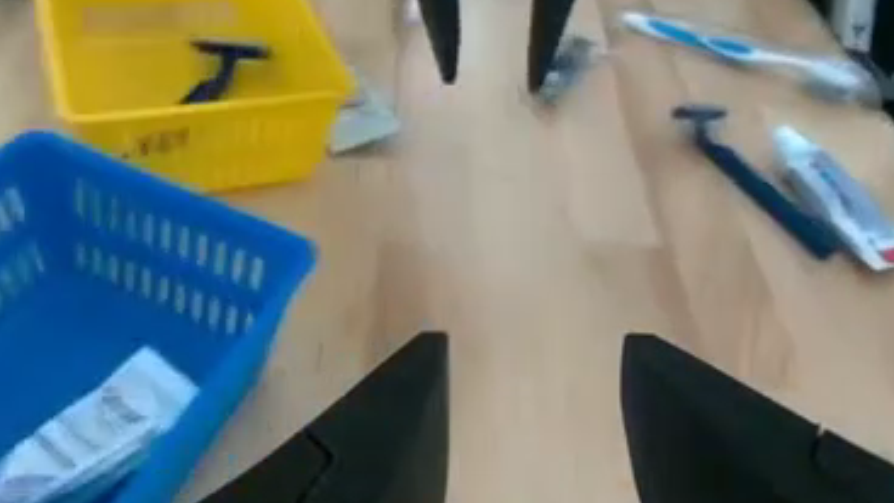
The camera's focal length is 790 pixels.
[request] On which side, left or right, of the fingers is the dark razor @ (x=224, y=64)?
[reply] left
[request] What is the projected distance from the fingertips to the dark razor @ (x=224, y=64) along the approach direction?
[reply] 30.3 centimetres
